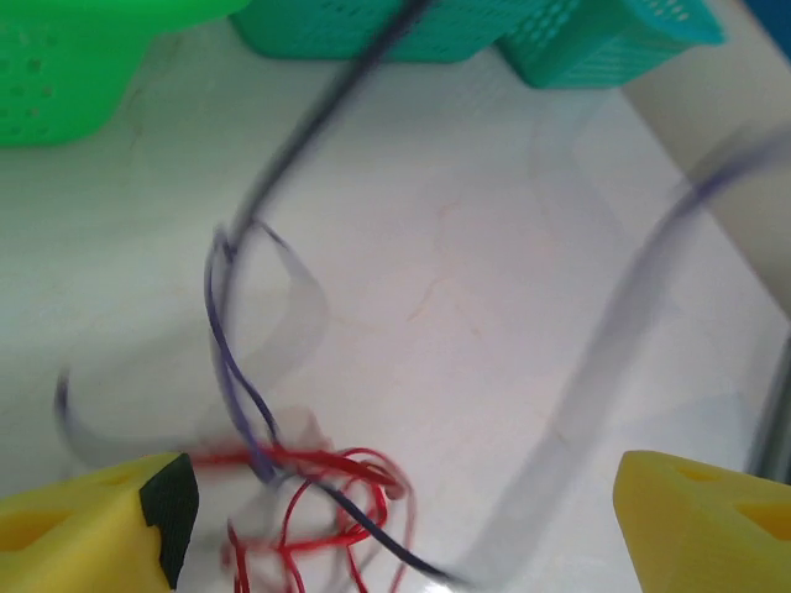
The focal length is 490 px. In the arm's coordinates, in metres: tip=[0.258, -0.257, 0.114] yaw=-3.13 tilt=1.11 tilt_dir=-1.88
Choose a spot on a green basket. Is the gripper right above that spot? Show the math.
Green basket: at (69, 52)
Going straight down, the gripper lands at: (252, 532)
Offset right in the picture ≈ -0.090 m
Offset up in the picture ≈ 0.107 m
Picture right, in the arm's axes = (cos(yaw), sin(yaw)) = (cos(-3.13), sin(-3.13)) = (-1.000, -0.012)
Picture up, in the arm's axes = (-sin(yaw), cos(yaw)) = (0.012, -1.000)
Move = offset right × picture right + offset up × picture up = -0.090 × (-1.000, -0.012) + 0.107 × (0.012, -1.000) = (0.091, -0.106) m
Target = tip + move = (0.258, -0.257) + (0.091, -0.106) = (0.349, -0.363) m
Distance to move = √(0.091² + (-0.106)²) = 0.140 m
Lined up (within 0.02 m)? 0.140 ≥ 0.02, so no
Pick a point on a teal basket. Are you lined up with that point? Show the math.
Teal basket: at (572, 43)
Going straight down, the gripper lands at: (252, 532)
Offset right in the picture ≈ 0.175 m
Offset up in the picture ≈ 0.346 m
Picture right, in the arm's axes = (cos(yaw), sin(yaw)) = (cos(-3.13), sin(-3.13)) = (-1.000, -0.012)
Picture up, in the arm's axes = (-sin(yaw), cos(yaw)) = (0.012, -1.000)
Move = offset right × picture right + offset up × picture up = 0.175 × (-1.000, -0.012) + 0.346 × (0.012, -1.000) = (-0.171, -0.348) m
Target = tip + move = (0.258, -0.257) + (-0.171, -0.348) = (0.087, -0.605) m
Distance to move = √((-0.171)² + (-0.348)²) = 0.388 m
Lined up (within 0.02 m)? 0.388 ≥ 0.02, so no
